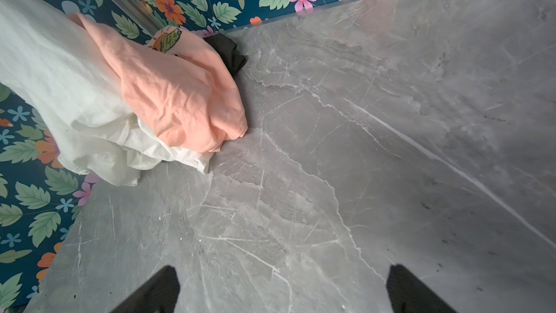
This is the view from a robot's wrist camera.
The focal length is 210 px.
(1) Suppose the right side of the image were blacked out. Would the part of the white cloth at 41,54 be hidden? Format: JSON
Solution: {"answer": "no"}
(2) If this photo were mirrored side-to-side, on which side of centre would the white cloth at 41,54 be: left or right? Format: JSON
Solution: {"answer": "right"}
